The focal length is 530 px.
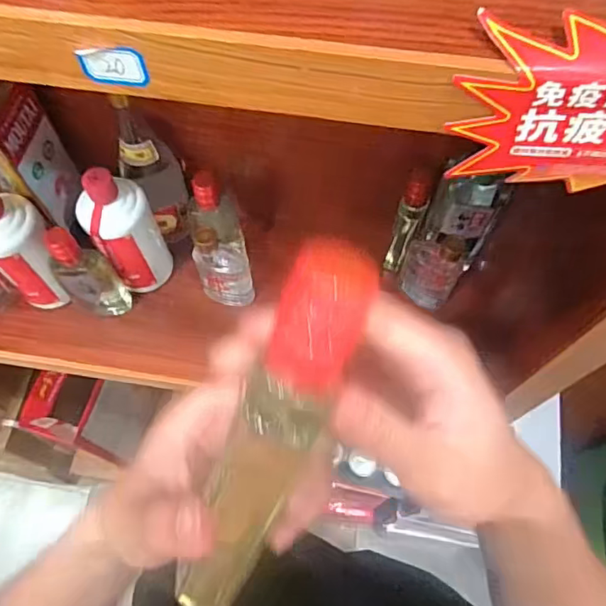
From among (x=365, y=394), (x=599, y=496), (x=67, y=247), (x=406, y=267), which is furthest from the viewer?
(x=599, y=496)

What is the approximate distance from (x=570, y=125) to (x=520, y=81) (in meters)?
0.030

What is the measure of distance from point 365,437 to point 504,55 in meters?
0.146

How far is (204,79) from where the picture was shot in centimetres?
21.3

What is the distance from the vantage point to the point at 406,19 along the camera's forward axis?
0.657ft

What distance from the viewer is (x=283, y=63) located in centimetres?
19.7

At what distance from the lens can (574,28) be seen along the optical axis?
7.34 inches

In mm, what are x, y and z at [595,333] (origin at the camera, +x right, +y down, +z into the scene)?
(194, 21, 350)

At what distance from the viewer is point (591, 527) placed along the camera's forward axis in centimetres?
133.6

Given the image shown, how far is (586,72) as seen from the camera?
7.31 inches

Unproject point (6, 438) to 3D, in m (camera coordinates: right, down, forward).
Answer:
(-0.657, 0.299, 1.163)

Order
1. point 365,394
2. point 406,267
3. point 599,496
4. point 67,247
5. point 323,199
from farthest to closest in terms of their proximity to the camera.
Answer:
point 599,496 > point 323,199 > point 406,267 > point 67,247 > point 365,394

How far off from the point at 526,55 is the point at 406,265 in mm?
472

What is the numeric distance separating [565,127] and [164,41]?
15.9 cm

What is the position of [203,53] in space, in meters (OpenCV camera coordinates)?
(-0.038, -0.096, 0.203)

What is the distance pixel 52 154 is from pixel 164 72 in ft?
1.563

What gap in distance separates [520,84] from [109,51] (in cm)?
15.8

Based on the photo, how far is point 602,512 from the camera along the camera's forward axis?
1.295 metres

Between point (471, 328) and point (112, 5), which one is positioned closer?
point (112, 5)

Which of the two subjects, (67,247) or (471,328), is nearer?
(67,247)

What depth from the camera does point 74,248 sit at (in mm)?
561

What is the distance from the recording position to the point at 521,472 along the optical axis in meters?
0.231

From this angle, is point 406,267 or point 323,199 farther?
point 323,199
